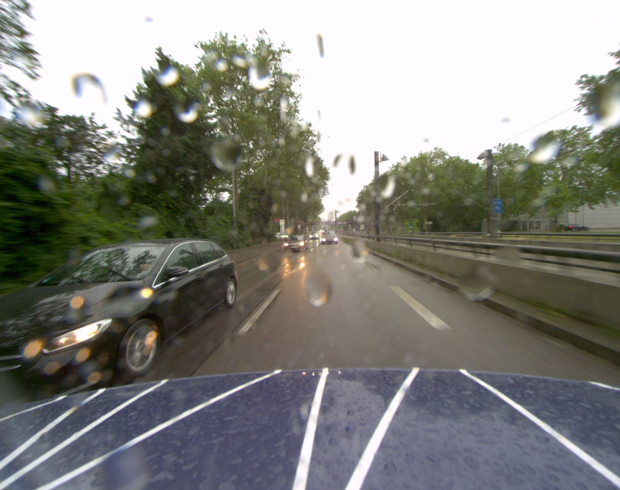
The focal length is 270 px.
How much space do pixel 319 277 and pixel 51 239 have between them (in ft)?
28.4

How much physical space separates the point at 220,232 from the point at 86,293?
56.9 ft

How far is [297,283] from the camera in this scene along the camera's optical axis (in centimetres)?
872

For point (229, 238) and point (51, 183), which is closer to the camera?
point (51, 183)

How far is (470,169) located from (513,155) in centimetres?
960

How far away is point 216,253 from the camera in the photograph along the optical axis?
581 centimetres

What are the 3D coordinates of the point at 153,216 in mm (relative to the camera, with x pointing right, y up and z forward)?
(-7695, 1449, 13725)

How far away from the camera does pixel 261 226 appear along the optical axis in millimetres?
35456

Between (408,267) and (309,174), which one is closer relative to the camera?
(408,267)

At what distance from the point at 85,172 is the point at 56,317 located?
17790 millimetres

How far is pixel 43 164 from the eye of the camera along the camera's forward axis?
8355mm

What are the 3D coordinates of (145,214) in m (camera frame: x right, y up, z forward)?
(-7.96, 1.53, 13.57)

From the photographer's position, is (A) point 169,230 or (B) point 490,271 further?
(A) point 169,230

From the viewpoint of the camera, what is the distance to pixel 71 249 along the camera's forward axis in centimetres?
944

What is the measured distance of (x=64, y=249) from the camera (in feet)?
30.3

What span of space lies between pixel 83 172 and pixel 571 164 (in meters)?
59.5

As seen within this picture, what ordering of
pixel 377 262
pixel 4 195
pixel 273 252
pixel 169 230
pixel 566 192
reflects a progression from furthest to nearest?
1. pixel 566 192
2. pixel 273 252
3. pixel 169 230
4. pixel 377 262
5. pixel 4 195

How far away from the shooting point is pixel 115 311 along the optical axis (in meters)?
2.98

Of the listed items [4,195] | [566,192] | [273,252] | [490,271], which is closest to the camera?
[490,271]

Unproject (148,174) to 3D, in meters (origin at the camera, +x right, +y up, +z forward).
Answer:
(-8.26, 3.66, 14.18)

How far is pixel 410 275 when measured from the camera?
9.17 metres

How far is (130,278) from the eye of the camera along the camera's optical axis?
5.04 m

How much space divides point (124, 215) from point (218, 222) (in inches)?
360
